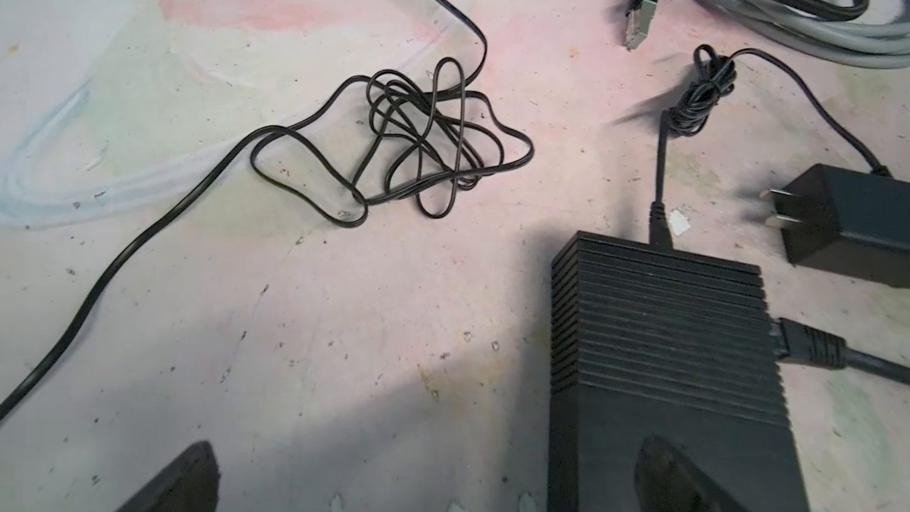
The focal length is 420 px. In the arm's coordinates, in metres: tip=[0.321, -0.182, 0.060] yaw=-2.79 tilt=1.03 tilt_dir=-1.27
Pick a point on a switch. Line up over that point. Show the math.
Switch: pixel (667, 355)
Going straight down, the gripper lands at: (407, 471)
Offset right in the picture ≈ 0.081 m
Offset up in the picture ≈ 0.028 m
Picture right, in the arm's axes = (cos(yaw), sin(yaw)) = (cos(-2.79), sin(-2.79)) = (-0.939, -0.344)
Picture up, in the arm's axes = (-sin(yaw), cos(yaw)) = (0.344, -0.939)
Move = offset right * picture right + offset up * picture up = 0.081 * (-0.939, -0.344) + 0.028 * (0.344, -0.939) = (-0.066, -0.054) m
New position = tip + move = (0.321, -0.182) + (-0.066, -0.054) = (0.255, -0.236) m
Distance to move = sqrt((-0.066)^2 + (-0.054)^2) = 0.085 m
Lined up already (within 0.02 m)? 0.085 >= 0.02, so no
